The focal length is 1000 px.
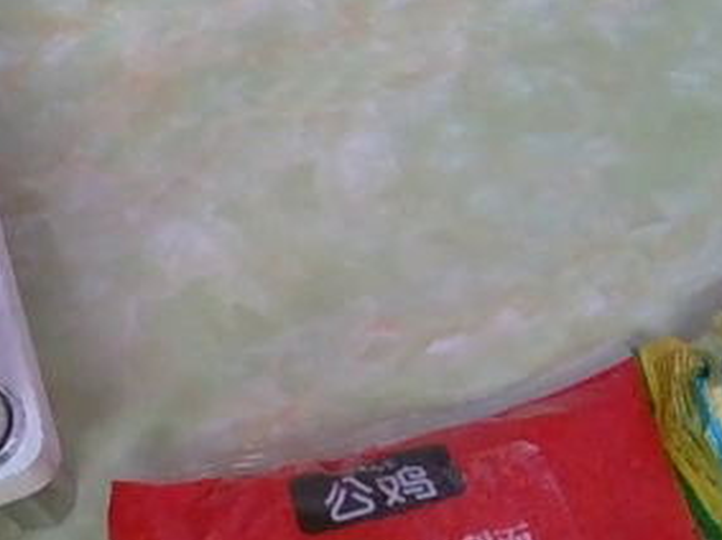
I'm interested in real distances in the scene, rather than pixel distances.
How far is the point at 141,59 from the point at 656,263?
0.23 m

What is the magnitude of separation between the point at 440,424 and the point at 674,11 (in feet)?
0.67

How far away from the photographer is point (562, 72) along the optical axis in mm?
420

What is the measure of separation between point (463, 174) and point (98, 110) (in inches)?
6.21

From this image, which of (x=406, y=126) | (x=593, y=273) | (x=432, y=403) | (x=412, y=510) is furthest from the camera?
(x=406, y=126)

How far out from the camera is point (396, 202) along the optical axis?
392 millimetres

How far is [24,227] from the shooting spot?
39.6 centimetres

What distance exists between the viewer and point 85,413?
0.35 m

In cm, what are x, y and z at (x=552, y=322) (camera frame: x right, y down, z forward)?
(6.6, 1.9, 36.3)

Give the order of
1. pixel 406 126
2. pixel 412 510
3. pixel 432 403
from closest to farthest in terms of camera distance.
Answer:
pixel 412 510
pixel 432 403
pixel 406 126

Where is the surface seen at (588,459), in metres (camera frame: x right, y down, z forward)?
(0.066, 0.057, 0.302)

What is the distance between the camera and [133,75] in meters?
0.43

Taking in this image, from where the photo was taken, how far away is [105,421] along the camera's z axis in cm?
35.0

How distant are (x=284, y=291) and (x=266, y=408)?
0.05 m

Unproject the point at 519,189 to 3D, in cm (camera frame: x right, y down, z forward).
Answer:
(5.8, -2.9, 39.2)

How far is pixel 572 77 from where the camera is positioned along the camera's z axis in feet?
1.37

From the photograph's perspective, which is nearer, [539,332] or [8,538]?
[8,538]

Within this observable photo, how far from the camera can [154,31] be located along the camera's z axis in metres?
0.45

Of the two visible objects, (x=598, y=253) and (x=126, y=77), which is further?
(x=126, y=77)

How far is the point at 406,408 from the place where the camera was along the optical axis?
34.8 centimetres

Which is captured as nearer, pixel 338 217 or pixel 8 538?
pixel 8 538

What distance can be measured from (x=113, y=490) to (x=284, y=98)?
18.8 cm
